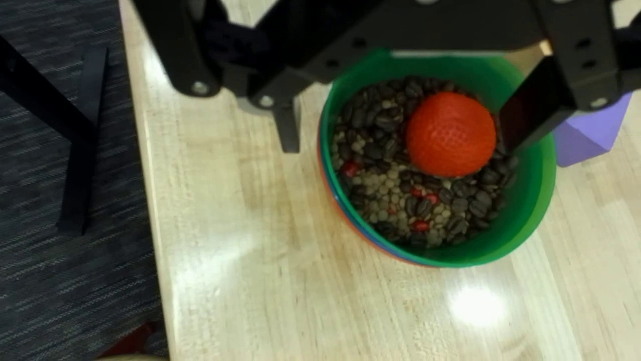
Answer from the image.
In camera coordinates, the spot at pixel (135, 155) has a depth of 98.5 cm.
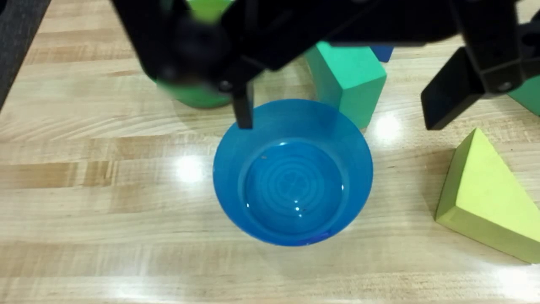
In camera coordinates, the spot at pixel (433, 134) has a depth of 29.6 cm.
